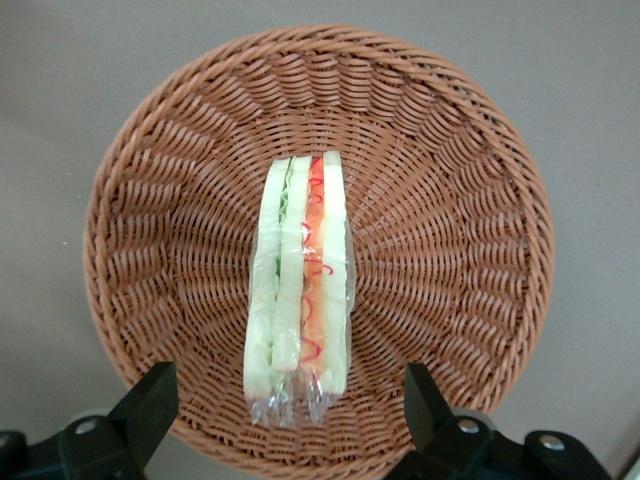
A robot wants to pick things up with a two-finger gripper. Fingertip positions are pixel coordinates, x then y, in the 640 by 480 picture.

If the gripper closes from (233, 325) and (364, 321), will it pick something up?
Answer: Yes

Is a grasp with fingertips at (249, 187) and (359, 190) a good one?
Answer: No

